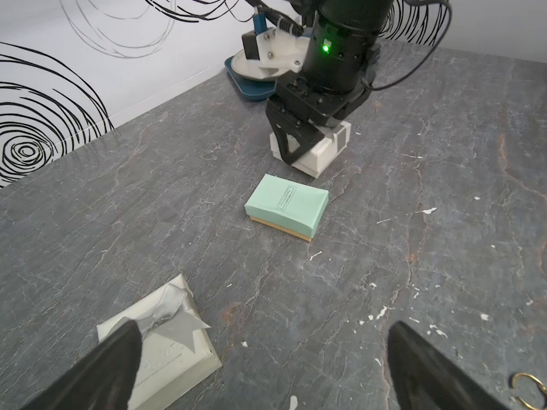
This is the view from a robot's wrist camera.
**Question:** To line up the gripper with the grey bow, which way, right or left, should the gripper be moved in the camera's view?
**Answer:** Left.

**Question:** Suppose the right side of the image were blacked out. Would the grey bow be hidden?
**Answer:** No.

